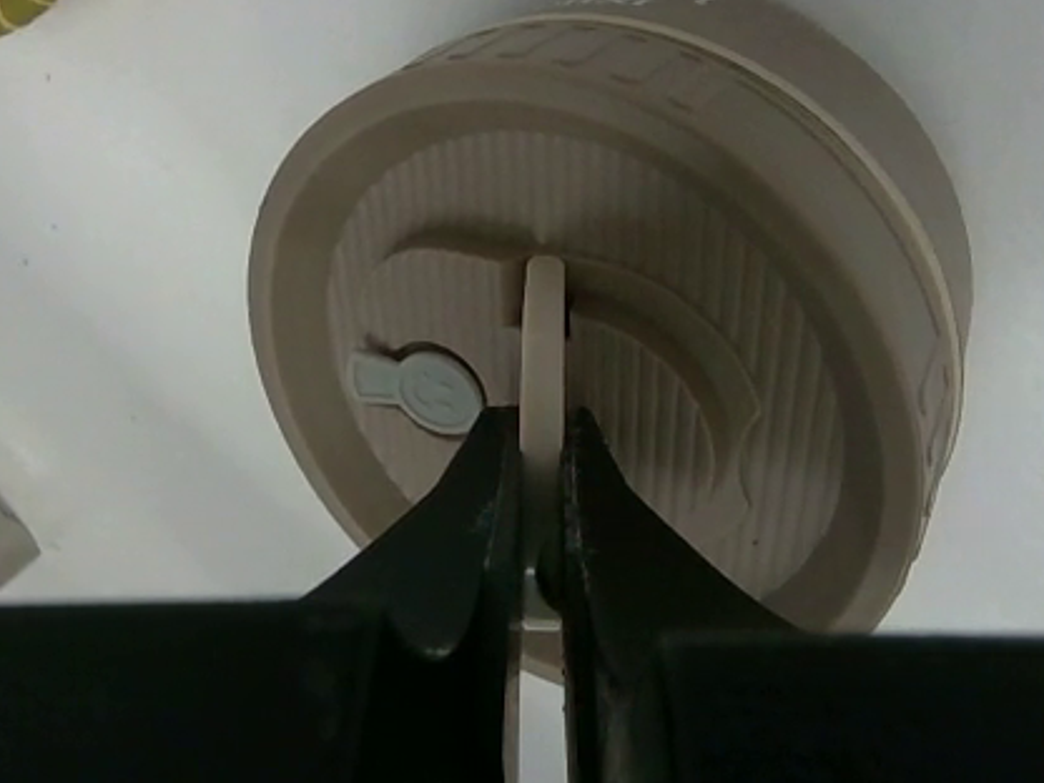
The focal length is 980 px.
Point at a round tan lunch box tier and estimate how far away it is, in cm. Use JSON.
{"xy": [739, 194], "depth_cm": 12.1}
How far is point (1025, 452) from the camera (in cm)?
18.9
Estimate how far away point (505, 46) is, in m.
0.131
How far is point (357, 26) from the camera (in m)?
0.211
